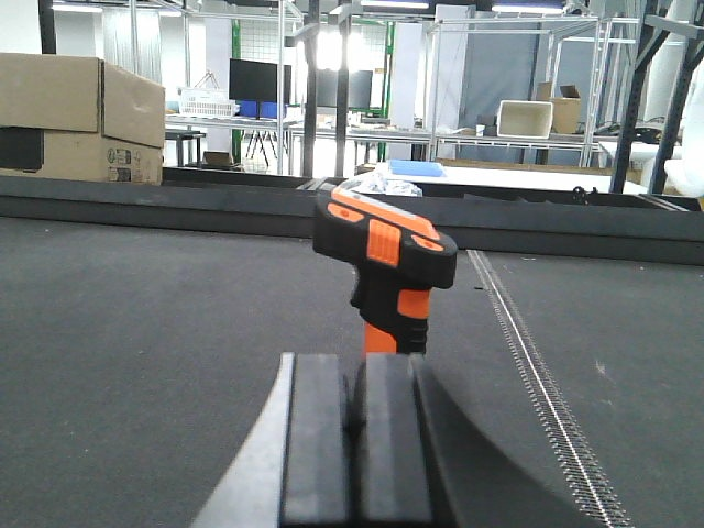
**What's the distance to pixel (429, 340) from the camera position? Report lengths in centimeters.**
58.0

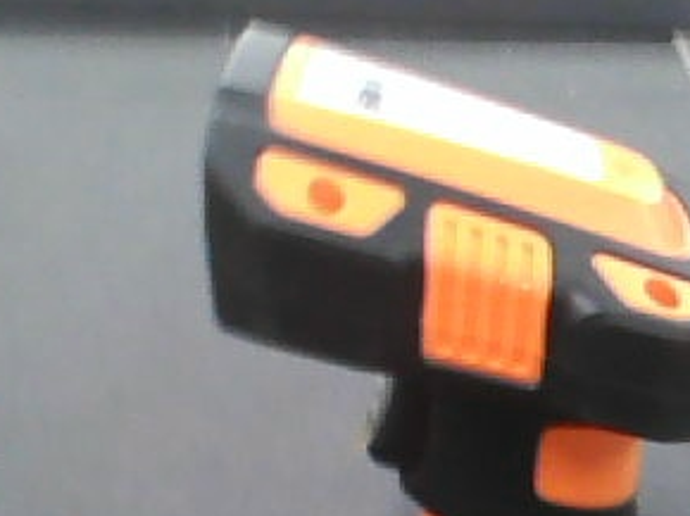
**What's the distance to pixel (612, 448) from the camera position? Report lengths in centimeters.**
22.6

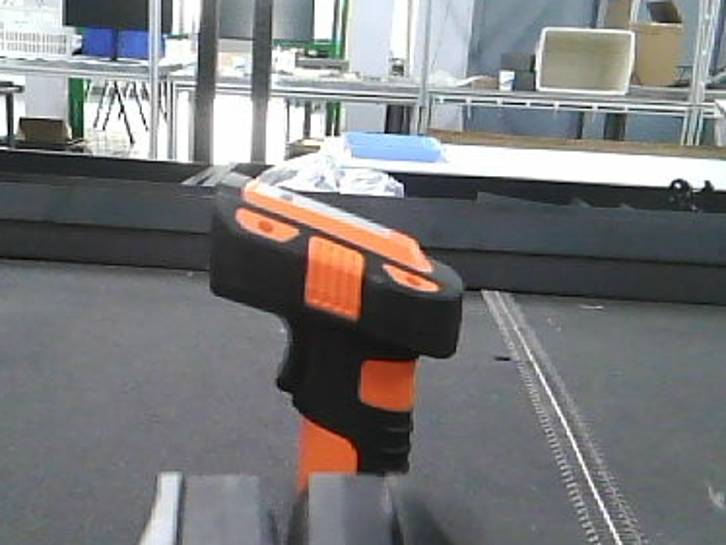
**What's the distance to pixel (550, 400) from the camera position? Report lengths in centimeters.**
68.1

